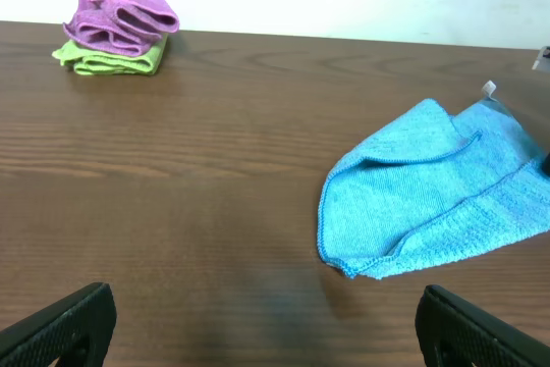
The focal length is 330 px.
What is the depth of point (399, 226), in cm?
29.3
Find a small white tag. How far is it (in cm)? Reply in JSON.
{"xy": [490, 87], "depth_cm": 49.7}
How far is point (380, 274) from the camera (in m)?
0.26
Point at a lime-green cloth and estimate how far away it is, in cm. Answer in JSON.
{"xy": [92, 62], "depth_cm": 41.8}
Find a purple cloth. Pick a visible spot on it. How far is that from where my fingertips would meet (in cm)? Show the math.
Where the fingertips would meet: pixel (259, 301), depth ≈ 9.5 cm
Purple cloth: pixel (146, 16), depth ≈ 40.9 cm
Forward = object depth - fingertip depth = 40.9 - 9.5 = 31.4 cm
Right of the fingertips ≈ -14.5 cm
Down from the fingertips ≈ -24.2 cm
Distance = sqrt(forward^2 + right^2 + down^2) = sqrt(31.4^2 + (-14.5)^2 + (-24.2)^2) = 42.2 cm
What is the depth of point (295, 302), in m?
0.24
